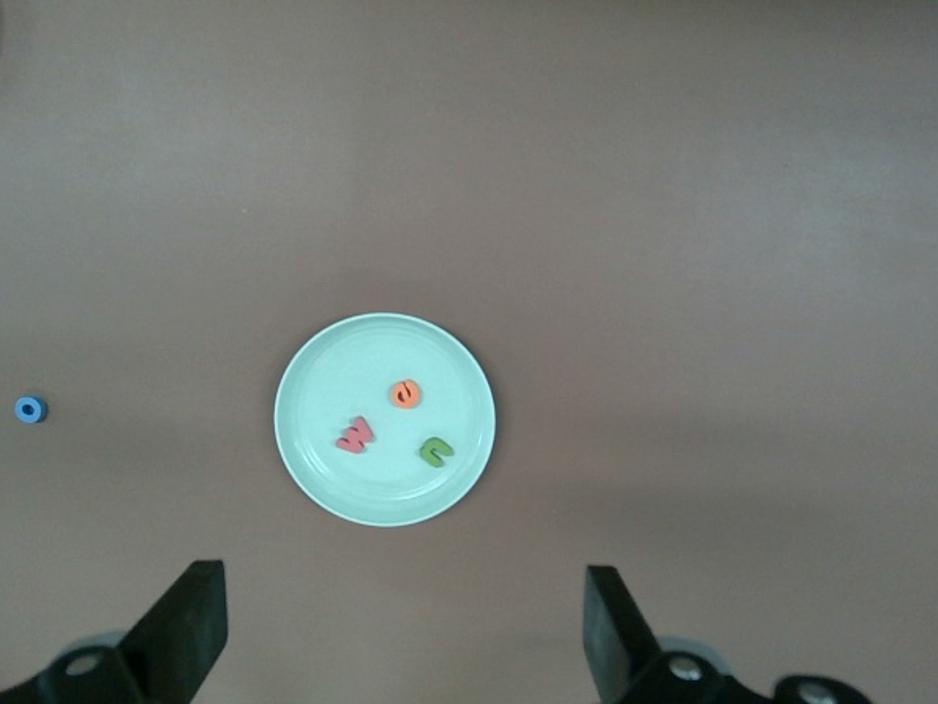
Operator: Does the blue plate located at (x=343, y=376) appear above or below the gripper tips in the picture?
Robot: above
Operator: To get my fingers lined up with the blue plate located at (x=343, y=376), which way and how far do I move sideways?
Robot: left: 8.3 centimetres
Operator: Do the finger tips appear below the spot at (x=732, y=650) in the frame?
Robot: no
